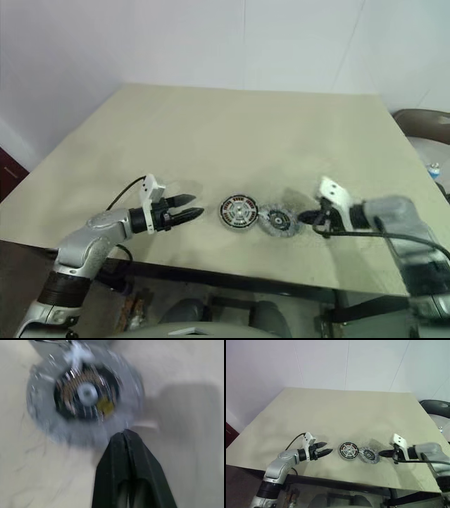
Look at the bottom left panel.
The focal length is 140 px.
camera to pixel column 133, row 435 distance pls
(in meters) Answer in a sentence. The camera sees pixel column 133, row 435 at a depth of 0.084 meters.
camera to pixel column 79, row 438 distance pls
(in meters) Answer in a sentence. The camera sees pixel column 79, row 438 at a depth of 0.110 meters.
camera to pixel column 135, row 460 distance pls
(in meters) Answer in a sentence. The camera sees pixel column 135, row 460 at a depth of 0.064 meters.
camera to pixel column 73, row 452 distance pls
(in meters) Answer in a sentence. The camera sees pixel column 73, row 452 at a depth of 0.115 meters.
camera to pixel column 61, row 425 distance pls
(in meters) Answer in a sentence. The camera sees pixel column 61, row 425 at a depth of 0.111 meters.
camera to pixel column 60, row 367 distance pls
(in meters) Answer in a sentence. The camera sees pixel column 60, row 367 at a depth of 0.110 meters.
